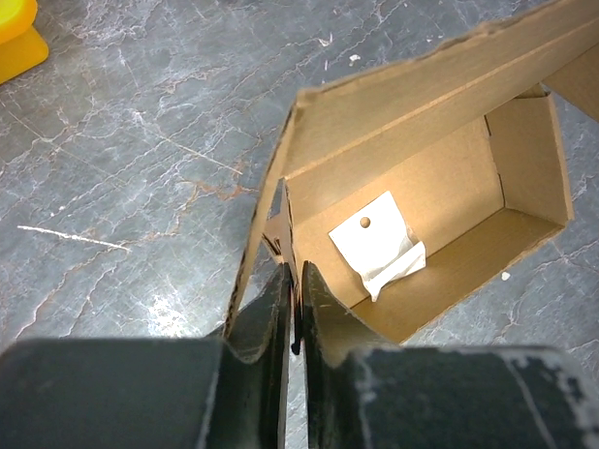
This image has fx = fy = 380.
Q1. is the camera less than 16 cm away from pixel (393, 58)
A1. No.

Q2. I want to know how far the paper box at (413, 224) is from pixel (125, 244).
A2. 19.5 cm.

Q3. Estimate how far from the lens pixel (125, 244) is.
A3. 24.8 cm.

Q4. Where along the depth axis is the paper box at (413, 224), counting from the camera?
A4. 26.7 cm.

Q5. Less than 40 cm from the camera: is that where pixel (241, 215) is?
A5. Yes.

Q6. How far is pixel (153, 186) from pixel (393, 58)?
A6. 20.0 cm.

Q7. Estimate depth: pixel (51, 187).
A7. 24.2 cm.

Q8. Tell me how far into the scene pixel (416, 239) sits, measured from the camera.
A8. 26.8 cm.

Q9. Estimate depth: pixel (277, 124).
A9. 27.1 cm.

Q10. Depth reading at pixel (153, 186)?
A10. 25.3 cm.

